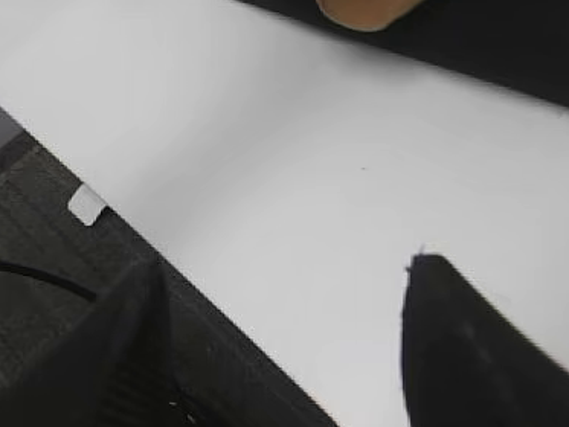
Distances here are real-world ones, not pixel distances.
[request] The spot at pixel (372, 334) is how far from the spot at pixel (507, 417)?
[reply] 27 cm
[request] How far away does the spot at pixel (110, 87) sit from the point where this was shot?
[reply] 44 cm
[request] Which has the larger distance to the camera, the spot at pixel (174, 99) or the spot at pixel (372, 334)?
[reply] the spot at pixel (174, 99)
[request] the depth at the spot at pixel (125, 113)?
[reply] 43 cm
[request] Of the spot at pixel (217, 151) and the spot at pixel (507, 417), which is a longer way from the camera?
[reply] the spot at pixel (217, 151)
[request] Please compute the straight-line distance between the spot at pixel (125, 113) and the spot at pixel (217, 151).
[reply] 6 cm
[request] Would you say the spot at pixel (348, 223) lies more than 59 cm from where the camera is? Reply YES or NO.
[reply] NO
